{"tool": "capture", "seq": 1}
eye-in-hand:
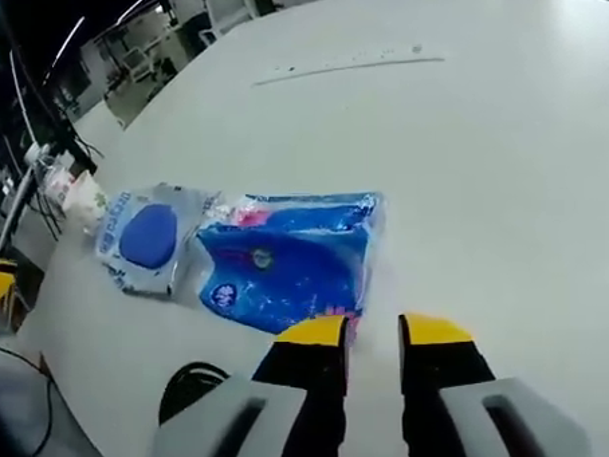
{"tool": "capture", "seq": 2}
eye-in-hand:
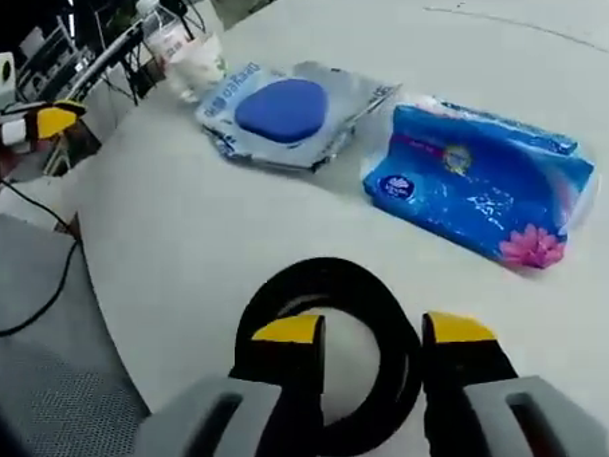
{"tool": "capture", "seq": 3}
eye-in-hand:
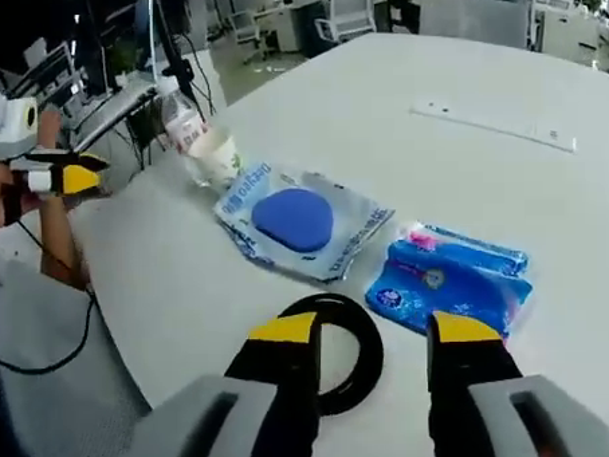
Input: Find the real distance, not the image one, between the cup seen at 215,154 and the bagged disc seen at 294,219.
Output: approx. 133 mm
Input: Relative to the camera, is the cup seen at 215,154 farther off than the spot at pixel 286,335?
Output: yes
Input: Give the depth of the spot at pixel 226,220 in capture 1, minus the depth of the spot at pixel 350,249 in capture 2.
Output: 42 mm
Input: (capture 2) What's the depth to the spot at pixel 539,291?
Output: approx. 109 mm
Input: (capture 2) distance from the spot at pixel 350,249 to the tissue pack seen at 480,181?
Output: approx. 87 mm
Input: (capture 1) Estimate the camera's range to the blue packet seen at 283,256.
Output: approx. 189 mm
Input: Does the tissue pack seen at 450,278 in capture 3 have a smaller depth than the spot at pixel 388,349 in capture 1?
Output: no
